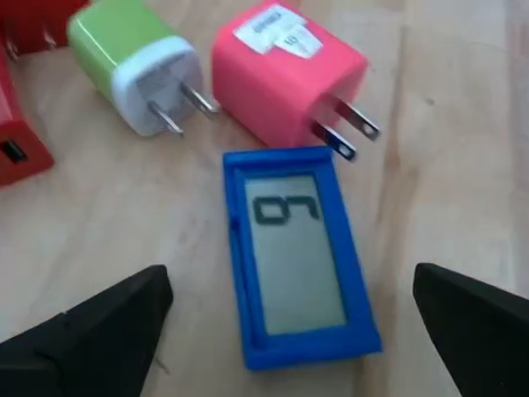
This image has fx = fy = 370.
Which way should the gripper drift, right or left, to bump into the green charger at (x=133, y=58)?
left
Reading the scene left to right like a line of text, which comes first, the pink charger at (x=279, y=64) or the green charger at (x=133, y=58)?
the green charger
